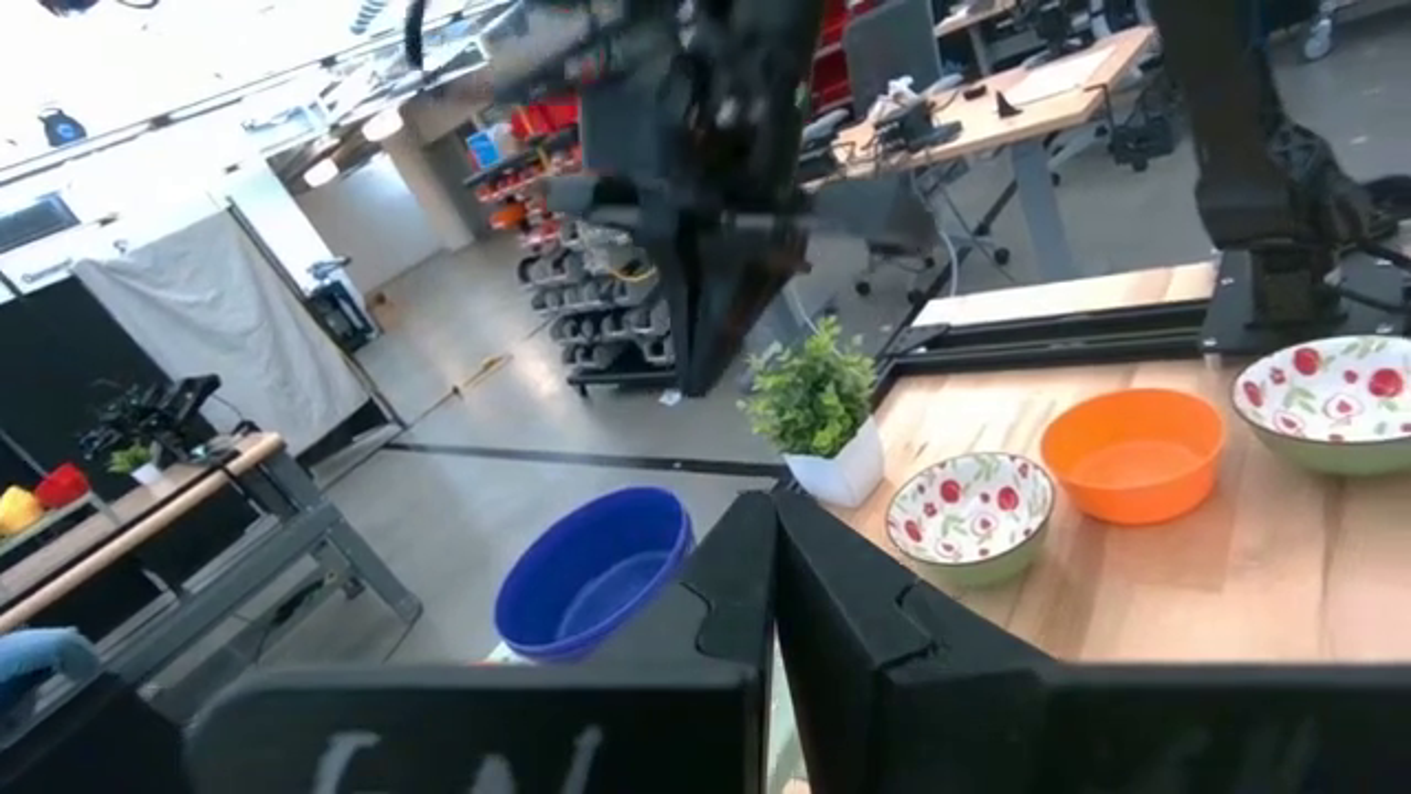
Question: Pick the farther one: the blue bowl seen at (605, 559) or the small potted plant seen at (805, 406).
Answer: small potted plant

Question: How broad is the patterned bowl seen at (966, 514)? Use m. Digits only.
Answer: 0.113

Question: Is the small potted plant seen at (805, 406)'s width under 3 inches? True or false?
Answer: False.

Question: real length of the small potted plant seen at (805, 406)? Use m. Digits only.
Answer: 0.153

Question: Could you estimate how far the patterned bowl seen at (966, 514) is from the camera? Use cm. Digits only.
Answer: 56.9

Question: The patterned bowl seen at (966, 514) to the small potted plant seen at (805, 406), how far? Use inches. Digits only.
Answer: 6.2

